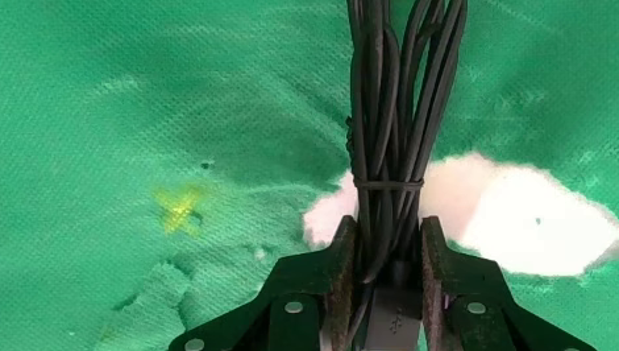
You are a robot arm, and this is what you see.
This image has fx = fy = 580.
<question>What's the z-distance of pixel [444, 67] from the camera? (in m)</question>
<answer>0.133</answer>
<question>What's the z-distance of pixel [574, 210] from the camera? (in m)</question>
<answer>0.164</answer>
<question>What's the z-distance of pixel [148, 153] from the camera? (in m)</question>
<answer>0.167</answer>
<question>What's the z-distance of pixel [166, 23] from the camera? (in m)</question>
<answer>0.164</answer>
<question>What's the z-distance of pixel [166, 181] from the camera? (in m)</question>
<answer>0.167</answer>
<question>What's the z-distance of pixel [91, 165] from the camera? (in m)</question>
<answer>0.167</answer>
